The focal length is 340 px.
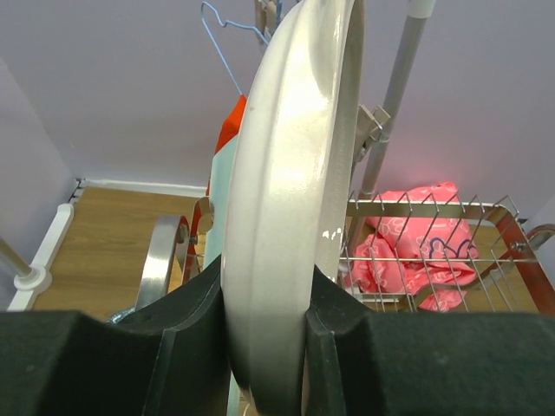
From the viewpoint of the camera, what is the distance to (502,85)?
0.611 metres

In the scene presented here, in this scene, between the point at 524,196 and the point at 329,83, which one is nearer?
the point at 329,83

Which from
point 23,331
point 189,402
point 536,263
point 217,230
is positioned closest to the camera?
point 23,331

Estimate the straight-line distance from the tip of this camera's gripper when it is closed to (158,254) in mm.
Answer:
153

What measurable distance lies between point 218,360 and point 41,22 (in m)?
0.718

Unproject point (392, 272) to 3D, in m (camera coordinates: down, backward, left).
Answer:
(0.120, -0.676, -0.225)

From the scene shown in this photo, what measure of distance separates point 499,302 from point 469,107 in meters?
0.415

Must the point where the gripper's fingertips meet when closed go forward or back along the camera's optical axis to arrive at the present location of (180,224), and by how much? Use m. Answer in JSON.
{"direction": "forward", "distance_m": 0.149}

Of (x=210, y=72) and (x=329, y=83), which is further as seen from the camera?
(x=210, y=72)

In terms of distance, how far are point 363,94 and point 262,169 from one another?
0.626 metres

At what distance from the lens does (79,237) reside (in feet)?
2.473

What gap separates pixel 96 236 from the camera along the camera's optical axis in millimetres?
759

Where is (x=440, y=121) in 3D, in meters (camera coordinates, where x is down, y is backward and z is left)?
(-0.182, -0.679, -0.324)

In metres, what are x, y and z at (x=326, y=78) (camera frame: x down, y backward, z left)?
(-0.033, -0.083, -0.011)

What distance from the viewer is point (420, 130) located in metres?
0.699

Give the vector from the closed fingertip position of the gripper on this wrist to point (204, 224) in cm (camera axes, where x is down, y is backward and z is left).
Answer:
(-0.5, -23.3, 7.9)

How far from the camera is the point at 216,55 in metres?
0.608

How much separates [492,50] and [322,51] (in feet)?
2.096

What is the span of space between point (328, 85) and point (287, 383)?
2.98 inches

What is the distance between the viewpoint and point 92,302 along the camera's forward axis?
66.2 cm

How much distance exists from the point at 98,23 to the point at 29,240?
47.1cm

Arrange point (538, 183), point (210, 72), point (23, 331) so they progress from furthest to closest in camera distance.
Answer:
1. point (538, 183)
2. point (210, 72)
3. point (23, 331)

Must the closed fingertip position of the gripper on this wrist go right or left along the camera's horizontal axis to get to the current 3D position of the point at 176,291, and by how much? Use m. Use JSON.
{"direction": "left", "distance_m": 0.023}

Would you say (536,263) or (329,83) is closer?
(329,83)

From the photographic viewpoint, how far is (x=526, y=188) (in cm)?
80.6

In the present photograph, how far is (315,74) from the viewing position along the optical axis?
3.27 inches

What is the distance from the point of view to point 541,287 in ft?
1.133
